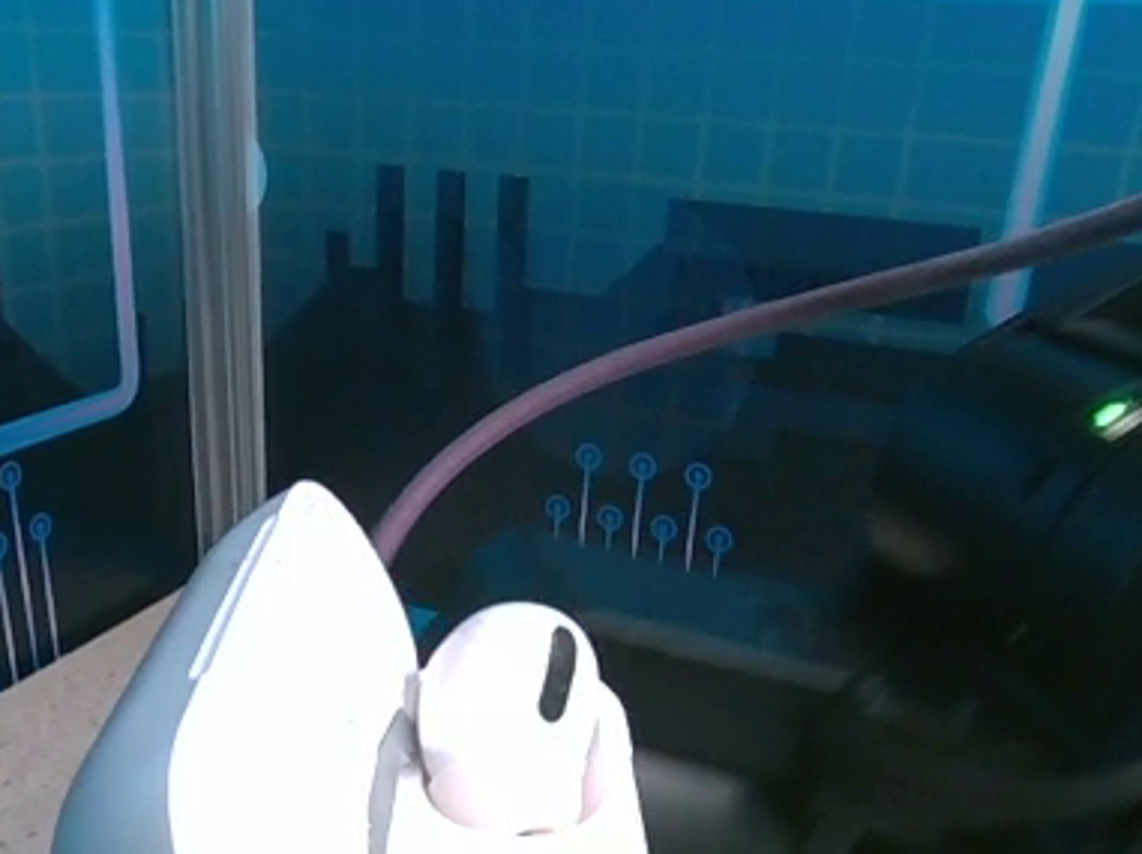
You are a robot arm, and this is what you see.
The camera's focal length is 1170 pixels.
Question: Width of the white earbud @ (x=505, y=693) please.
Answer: 1.4 cm

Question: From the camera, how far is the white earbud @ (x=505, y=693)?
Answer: 9.0 cm

